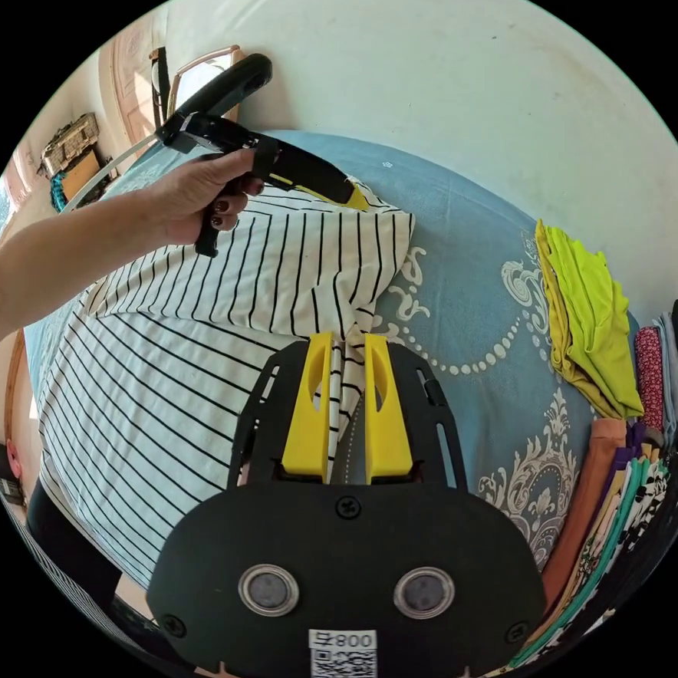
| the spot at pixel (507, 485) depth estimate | 211 millimetres |
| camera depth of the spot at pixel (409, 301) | 327 millimetres |
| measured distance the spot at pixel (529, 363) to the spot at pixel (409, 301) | 257 millimetres |
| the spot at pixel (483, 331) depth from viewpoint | 312 millimetres |
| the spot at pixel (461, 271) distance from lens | 361 millimetres |
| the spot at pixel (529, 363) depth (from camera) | 292 millimetres |
